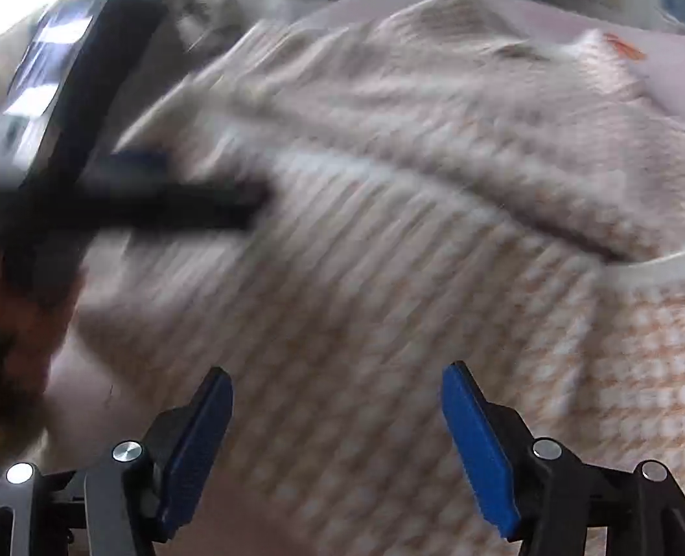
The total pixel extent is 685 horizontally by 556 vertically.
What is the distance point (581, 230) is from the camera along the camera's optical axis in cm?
14.5

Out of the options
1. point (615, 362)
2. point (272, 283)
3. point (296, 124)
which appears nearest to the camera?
point (615, 362)

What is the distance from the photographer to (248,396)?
14.9 cm

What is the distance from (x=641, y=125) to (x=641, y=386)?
7.62 inches

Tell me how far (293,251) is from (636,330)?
0.149 m

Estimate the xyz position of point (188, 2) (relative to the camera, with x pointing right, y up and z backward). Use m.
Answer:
(-0.713, 1.290, -1.443)

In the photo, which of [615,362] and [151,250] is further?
[151,250]

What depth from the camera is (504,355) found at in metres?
0.143

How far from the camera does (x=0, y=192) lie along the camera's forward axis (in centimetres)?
9.4

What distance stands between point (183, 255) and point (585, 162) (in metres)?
0.222

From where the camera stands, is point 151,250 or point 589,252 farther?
point 151,250

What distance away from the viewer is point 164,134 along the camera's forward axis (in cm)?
25.0

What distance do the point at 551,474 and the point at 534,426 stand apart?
0.068 m

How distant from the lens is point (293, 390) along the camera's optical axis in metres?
0.147

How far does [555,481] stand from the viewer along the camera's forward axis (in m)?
0.062

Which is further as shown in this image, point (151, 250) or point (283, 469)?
point (151, 250)

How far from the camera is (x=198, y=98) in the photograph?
0.261 m

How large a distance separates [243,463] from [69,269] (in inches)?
4.00

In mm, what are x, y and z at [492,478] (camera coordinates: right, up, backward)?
(32, -42, -72)

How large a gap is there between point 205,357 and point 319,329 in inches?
1.98

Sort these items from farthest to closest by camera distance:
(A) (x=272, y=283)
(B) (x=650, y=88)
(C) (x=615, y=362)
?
(B) (x=650, y=88)
(A) (x=272, y=283)
(C) (x=615, y=362)

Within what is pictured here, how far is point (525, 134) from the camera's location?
196 mm

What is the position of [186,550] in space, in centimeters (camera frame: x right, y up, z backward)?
(-6.6, -11.6, -13.2)
